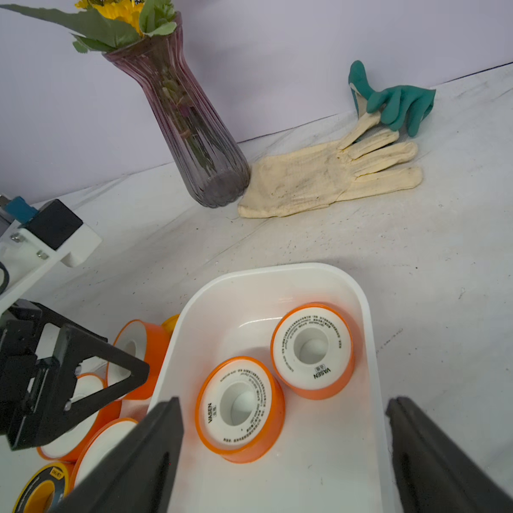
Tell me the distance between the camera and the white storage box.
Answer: approximately 21.2 centimetres
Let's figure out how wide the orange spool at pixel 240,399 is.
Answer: approximately 7.5 centimetres
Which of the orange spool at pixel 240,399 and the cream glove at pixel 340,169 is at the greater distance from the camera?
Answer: the cream glove
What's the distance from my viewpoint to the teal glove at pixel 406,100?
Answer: approximately 38.6 centimetres
